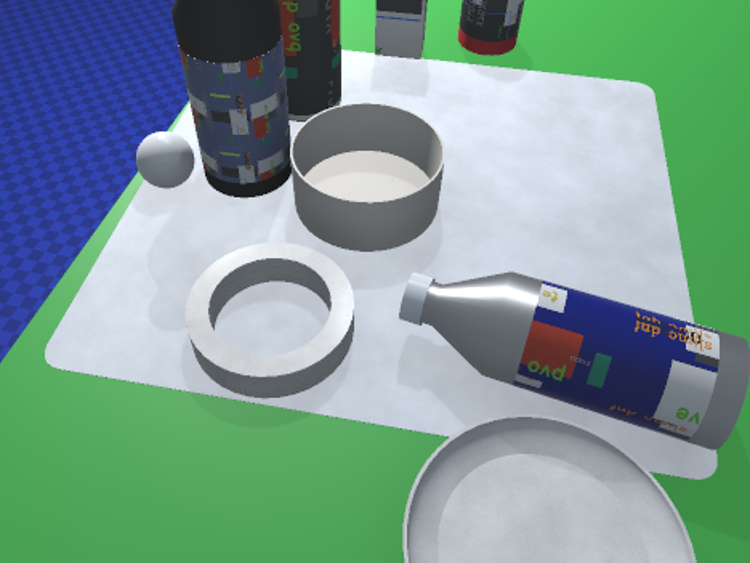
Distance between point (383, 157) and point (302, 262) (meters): 0.143
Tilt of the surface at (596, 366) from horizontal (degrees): 49
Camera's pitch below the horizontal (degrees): 50
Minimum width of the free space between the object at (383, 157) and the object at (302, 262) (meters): 0.028
